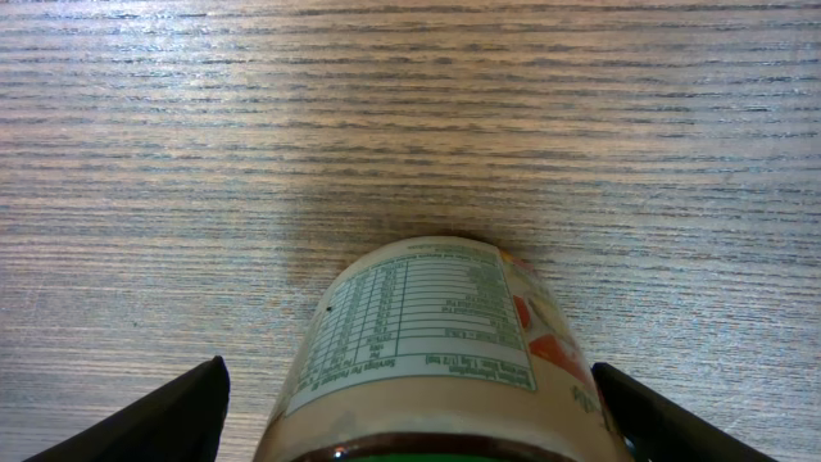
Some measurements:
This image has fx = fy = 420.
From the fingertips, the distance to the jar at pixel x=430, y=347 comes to 3.1 cm.
